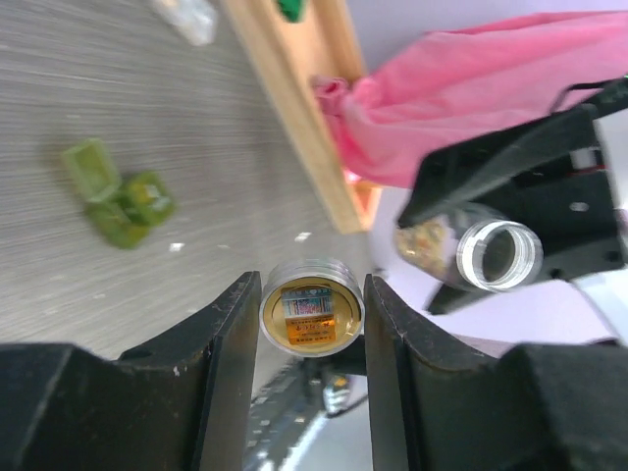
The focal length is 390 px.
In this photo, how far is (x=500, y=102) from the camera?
1.834 feet

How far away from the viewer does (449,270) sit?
0.688ft

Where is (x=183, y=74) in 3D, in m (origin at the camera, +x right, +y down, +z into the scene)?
(-0.126, -0.157, 0.367)

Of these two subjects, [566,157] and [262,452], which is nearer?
[262,452]

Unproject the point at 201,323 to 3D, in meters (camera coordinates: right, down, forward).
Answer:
(-0.026, 0.020, 0.088)

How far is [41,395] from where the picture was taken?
32 millimetres

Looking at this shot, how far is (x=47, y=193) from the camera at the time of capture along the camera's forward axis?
0.254 meters

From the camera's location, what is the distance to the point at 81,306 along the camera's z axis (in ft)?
0.885

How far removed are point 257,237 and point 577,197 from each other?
0.324 meters

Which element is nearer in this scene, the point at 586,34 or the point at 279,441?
the point at 279,441

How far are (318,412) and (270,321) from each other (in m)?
0.516

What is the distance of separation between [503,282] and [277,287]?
13.0cm

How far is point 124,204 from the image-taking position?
288 mm

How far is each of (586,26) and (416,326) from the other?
672mm

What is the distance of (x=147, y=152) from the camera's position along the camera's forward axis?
0.327 m

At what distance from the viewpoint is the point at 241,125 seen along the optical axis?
44.5 centimetres

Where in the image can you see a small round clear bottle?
[312, 316]

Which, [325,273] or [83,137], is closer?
[325,273]
